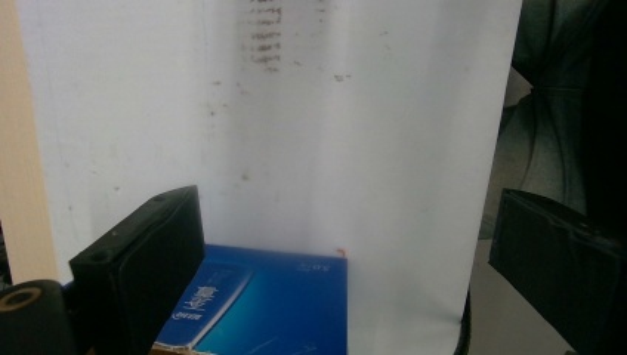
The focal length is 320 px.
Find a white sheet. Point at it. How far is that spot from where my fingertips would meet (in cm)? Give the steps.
Where the fingertips would meet: at (341, 199), depth: about 11.4 cm
White sheet: at (355, 133), depth: about 33.1 cm
Forward = object depth - fingertip depth = 33.1 - 11.4 = 21.7 cm
Right of the fingertips: about 3.3 cm
Down from the fingertips: about -5.3 cm
Distance = sqrt(forward^2 + right^2 + down^2) = sqrt(21.7^2 + 3.3^2 + (-5.3)^2) = 22.6 cm
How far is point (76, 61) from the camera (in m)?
0.340
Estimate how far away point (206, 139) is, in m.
0.347
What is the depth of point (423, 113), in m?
0.321
